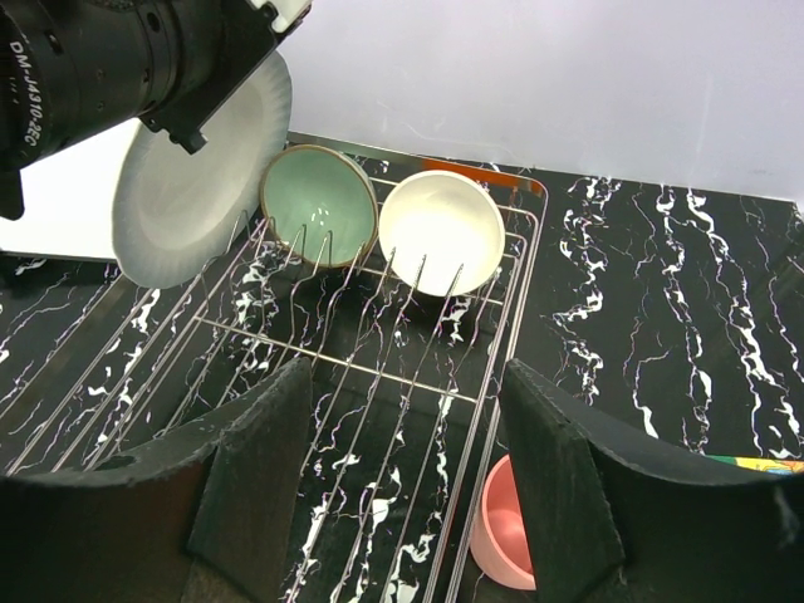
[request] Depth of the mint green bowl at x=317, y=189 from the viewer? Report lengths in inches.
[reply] 18.9
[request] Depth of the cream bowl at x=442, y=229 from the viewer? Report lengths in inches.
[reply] 18.1
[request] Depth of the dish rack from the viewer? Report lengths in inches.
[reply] 18.4
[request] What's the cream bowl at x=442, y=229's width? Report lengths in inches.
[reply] 4.5
